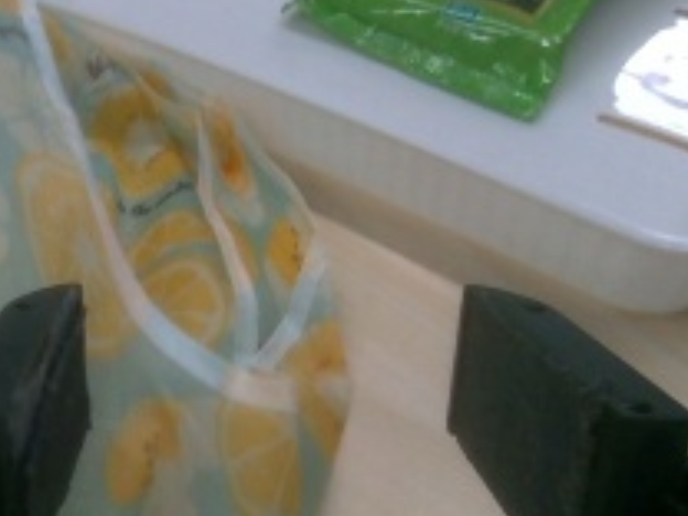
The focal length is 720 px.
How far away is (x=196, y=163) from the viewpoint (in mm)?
253

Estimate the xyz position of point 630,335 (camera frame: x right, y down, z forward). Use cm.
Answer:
(7.9, 2.2, 22.3)

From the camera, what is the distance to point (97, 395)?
161 mm

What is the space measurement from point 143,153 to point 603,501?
8.48 inches

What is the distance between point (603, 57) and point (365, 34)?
8.6cm

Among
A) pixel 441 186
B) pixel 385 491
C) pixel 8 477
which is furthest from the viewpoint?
pixel 441 186

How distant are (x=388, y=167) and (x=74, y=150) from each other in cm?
9.7

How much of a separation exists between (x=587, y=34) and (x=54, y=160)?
0.687ft

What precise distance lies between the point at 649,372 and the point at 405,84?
13.4 centimetres

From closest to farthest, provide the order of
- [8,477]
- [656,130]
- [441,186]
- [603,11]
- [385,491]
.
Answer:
[8,477] < [385,491] < [441,186] < [656,130] < [603,11]

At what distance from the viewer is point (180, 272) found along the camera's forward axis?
0.22 metres

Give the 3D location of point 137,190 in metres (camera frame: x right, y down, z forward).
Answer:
(-0.074, -0.024, 0.250)

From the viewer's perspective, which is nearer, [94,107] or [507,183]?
[507,183]

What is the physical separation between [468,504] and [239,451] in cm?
6.7

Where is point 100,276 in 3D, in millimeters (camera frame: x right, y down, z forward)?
(-61, 4, 172)

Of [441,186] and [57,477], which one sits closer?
[57,477]

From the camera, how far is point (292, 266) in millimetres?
225

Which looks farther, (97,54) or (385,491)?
(97,54)

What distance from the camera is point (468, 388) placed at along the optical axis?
0.10 m

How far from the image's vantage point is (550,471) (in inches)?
3.24

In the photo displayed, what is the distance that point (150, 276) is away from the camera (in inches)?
8.61

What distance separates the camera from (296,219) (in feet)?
0.77

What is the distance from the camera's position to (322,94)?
0.28m
